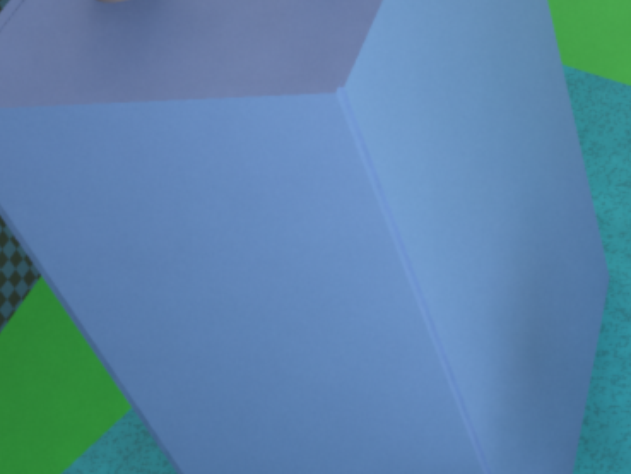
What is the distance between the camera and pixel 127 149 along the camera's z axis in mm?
817

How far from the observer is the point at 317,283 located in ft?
2.823

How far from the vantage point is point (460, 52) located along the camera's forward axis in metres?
0.918

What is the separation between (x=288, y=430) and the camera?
101.7 centimetres

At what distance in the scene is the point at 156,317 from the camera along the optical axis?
952 millimetres

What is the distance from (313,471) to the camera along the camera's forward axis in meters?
1.054
